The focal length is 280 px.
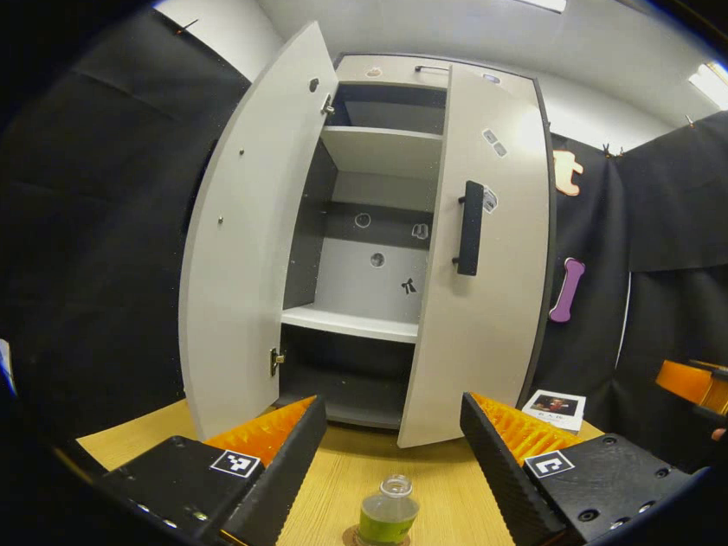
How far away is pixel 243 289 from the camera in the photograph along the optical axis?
33.5 centimetres

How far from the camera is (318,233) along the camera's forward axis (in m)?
0.67

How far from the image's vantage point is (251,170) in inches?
11.84

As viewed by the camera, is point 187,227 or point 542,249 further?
point 187,227

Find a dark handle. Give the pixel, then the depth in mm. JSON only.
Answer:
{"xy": [468, 228], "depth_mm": 363}

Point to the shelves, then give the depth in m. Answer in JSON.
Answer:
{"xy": [355, 324], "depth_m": 0.501}

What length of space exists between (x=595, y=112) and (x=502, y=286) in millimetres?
1605

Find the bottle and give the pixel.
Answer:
[386,518]

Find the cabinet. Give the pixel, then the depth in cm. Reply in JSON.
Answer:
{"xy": [398, 68], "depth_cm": 49.2}

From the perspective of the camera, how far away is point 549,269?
41.4cm

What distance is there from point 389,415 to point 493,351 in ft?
0.81

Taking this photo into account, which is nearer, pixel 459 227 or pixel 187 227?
pixel 459 227

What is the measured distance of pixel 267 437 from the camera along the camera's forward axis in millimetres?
96

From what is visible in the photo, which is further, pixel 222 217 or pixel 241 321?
pixel 241 321

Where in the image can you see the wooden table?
[441,515]

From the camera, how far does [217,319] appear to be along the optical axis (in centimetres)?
27.8

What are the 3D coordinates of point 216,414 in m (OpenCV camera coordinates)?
(-0.184, 0.189, 0.259)

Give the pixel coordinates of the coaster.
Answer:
(355,542)

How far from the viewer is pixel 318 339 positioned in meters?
0.72

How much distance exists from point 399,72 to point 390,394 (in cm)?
86.2

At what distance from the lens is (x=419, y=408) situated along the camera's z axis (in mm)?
356

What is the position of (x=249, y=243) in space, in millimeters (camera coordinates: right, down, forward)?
(-150, -43, 338)

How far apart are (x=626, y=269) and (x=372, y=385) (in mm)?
1102
